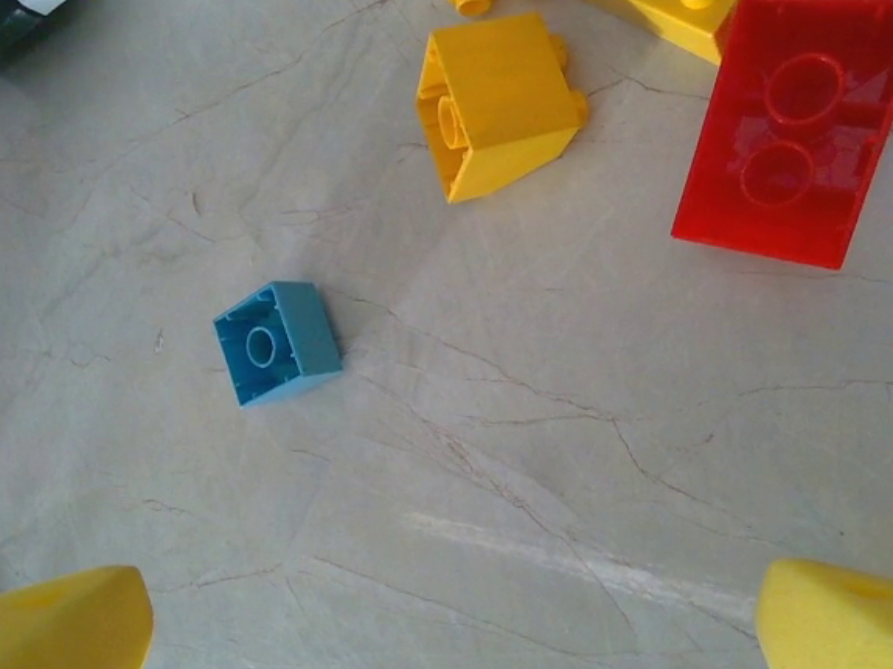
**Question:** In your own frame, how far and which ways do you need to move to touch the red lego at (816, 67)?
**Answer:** Right 6.9 centimeters / up 7.3 centimeters / forward 6.0 centimeters

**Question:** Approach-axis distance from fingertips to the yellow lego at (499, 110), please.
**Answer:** 8.7 centimeters

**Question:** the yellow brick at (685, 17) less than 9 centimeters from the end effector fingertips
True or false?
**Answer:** False

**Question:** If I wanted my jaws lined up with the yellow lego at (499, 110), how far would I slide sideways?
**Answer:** Right 1.2 centimeters

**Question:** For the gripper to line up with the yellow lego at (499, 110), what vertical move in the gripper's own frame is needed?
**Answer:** Up 6.3 centimeters

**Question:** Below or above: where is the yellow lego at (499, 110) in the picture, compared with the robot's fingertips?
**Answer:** Above

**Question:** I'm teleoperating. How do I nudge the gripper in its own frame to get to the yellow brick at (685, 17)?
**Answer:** Right 4.9 centimeters / up 8.2 centimeters / forward 7.9 centimeters

